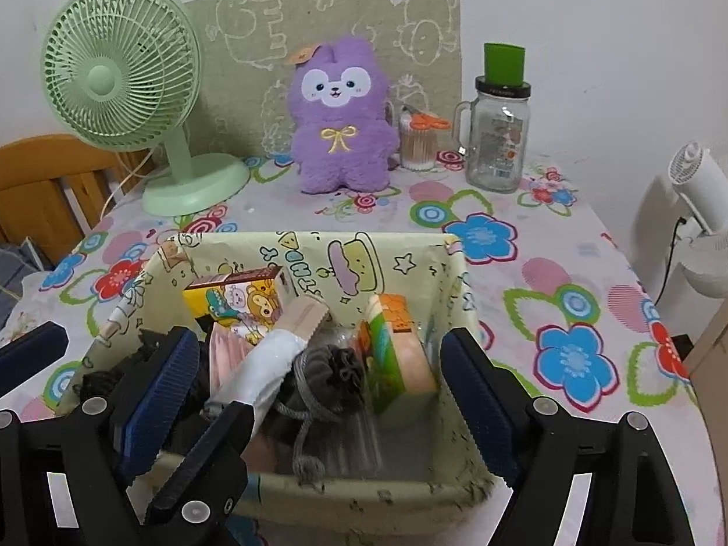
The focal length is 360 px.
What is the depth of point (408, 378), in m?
0.17
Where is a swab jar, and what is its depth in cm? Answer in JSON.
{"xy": [417, 144], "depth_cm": 47.0}
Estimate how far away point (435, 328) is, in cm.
20.5
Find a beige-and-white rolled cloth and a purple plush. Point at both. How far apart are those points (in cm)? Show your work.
Beige-and-white rolled cloth: at (275, 355), depth ≈ 17.1 cm
Purple plush: at (342, 117), depth ≈ 42.6 cm
Gap across the image ≈ 21.3 cm
Depth gap = 42.6 - 17.1 = 25.5 cm
Straight-line distance = sqrt(gap across the image^2 + depth gap^2) = sqrt(21.3^2 + 25.5^2) = 33.2 cm
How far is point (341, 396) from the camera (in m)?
0.16
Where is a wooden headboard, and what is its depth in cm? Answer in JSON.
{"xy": [30, 182], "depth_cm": 66.7}
